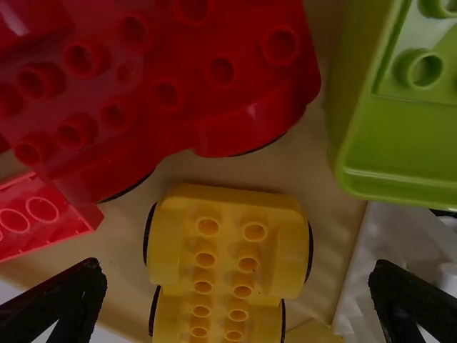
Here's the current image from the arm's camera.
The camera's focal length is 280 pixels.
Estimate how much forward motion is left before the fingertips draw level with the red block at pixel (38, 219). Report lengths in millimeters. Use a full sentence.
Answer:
Depth-wise, along the approach, the red block at pixel (38, 219) lies in front of the fingers by 19 millimeters.
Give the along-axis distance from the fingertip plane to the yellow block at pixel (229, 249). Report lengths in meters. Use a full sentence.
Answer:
Looking down the gripper's axis, the fingertips are behind the yellow block at pixel (229, 249) by 0.009 meters.
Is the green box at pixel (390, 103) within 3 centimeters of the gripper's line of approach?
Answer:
no
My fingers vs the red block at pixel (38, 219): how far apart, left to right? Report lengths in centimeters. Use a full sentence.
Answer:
The arm's lateral step to align the jaws with the red block at pixel (38, 219) is 7.7 centimeters to the left.
